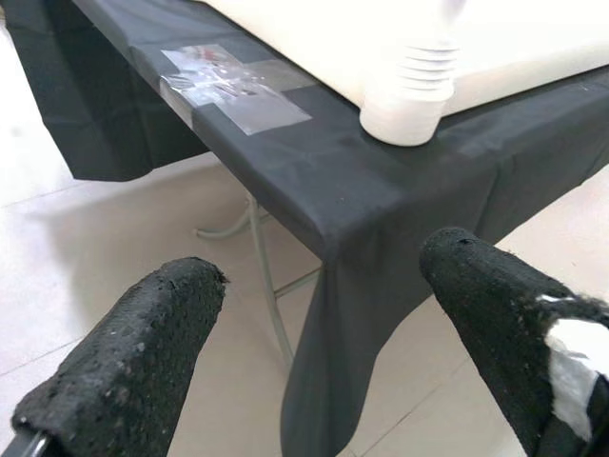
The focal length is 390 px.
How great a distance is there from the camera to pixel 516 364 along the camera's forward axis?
6.8 centimetres

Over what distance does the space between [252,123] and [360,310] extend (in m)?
0.15

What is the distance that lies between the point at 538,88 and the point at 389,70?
0.22m

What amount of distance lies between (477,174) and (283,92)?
0.16m

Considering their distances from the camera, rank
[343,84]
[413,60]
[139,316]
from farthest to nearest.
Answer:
[343,84], [413,60], [139,316]

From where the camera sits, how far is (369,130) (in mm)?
274

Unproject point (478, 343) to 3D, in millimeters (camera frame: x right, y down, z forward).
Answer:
(34, 24, 79)

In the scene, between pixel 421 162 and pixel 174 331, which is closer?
pixel 174 331

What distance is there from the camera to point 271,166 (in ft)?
0.78

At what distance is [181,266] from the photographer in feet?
0.29

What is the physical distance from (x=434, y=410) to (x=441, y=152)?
72.4 cm

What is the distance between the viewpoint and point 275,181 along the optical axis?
0.747ft

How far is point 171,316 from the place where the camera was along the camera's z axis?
0.07m

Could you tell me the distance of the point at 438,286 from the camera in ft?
0.31

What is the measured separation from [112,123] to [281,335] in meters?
0.66

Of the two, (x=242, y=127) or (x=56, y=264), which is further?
(x=56, y=264)

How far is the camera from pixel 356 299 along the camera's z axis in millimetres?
233

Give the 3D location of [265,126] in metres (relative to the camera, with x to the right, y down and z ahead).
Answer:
(-0.031, -0.070, 0.269)

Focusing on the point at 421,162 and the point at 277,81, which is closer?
the point at 421,162

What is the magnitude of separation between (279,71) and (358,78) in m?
0.08

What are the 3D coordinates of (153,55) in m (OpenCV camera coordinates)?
(-0.136, -0.148, 0.333)

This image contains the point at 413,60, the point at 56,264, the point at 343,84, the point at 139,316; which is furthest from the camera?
the point at 56,264

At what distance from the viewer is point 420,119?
0.26 metres
